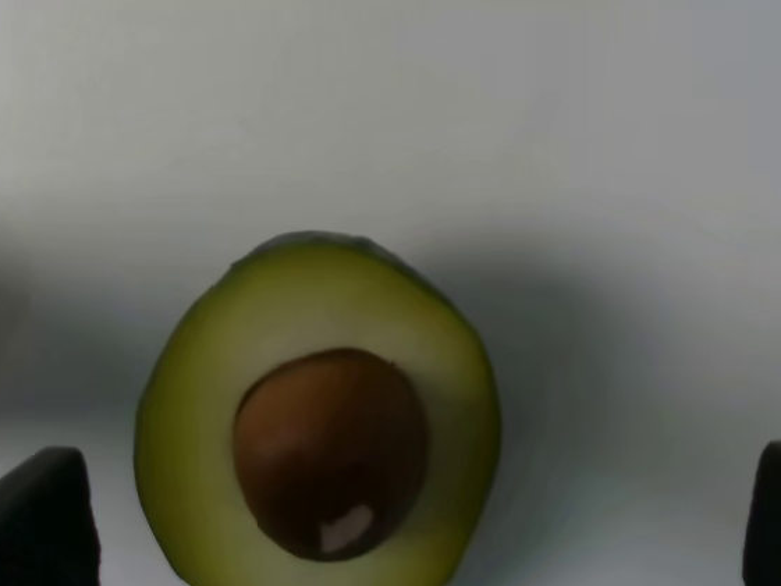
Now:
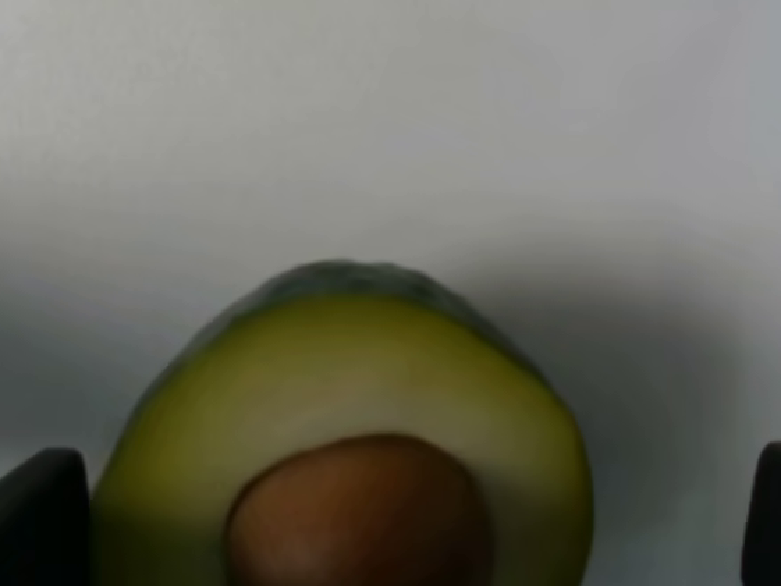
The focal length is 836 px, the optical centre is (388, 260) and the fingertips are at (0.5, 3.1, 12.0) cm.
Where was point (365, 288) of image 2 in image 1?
[322, 241]
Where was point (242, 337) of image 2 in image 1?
[239, 279]
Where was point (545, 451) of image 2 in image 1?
[459, 359]
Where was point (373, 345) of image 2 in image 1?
[329, 282]
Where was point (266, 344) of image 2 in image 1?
[256, 284]
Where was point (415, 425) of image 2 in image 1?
[363, 341]
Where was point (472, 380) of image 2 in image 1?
[401, 306]
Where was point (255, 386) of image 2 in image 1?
[250, 313]
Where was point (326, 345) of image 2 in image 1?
[297, 283]
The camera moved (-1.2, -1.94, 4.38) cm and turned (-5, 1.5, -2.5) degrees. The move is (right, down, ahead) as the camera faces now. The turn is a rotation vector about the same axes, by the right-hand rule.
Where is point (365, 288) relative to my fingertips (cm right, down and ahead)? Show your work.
In image 1: (322, 241)
Lens distortion: small
Corrected for the turn = (322, 241) rotated by (5, -1.5, 2.5) degrees = (302, 164)
Parallax in y = 164 - 288 = -124 px
Pixels from centre = 164 - 260 = -96 px
Depth = (focal length * move down - pixels from centre * move ahead) / parallax = (836 * (-1.94) - (-96) * 4.38) / (-124) = (-1621.84 - (-420.48)) / (-124) = -1201.36 / (-124) = 9.7 cm
Right of the camera = (x - centre x) * depth / focal length = (365 - 388) * 9.7 / 836 = -0.3 cm
Down from the camera = (y - centre y) * depth / focal length = (288 - 260) * 9.7 / 836 = 0.3 cm
Offset = (right, down, depth) - fingertips = (-0.3, 0.3, 9.7) - (0.5, 3.1, 12.0) = (-0.8, -2.8, -2.3) cm
Between the fingers? no
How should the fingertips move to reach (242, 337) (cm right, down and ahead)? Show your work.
In image 1: (239, 279)
Lens distortion: small
Corrected for the turn = (239, 279) rotated by (5, -1.5, 2.5) degrees = (217, 199)
Parallax in y = 199 - 337 = -138 px
Pixels from centre = 199 - 260 = -61 px
Depth = (focal length * move down - pixels from centre * move ahead) / parallax = (836 * (-1.94) - (-61) * 4.38) / (-138) = (-1621.84 - (-267.18)) / (-138) = -1354.66 / (-138) = 9.8 cm
Right of the camera = (x - centre x) * depth / focal length = (242 - 388) * 9.8 / 836 = -1.7 cm
Down from the camera = (y - centre y) * depth / focal length = (337 - 260) * 9.8 / 836 = 0.9 cm
Offset = (right, down, depth) - fingertips = (-1.7, 0.9, 9.8) - (0.5, 3.1, 12.0) = (-2.2, -2.2, -2.2) cm
Between the fingers? no
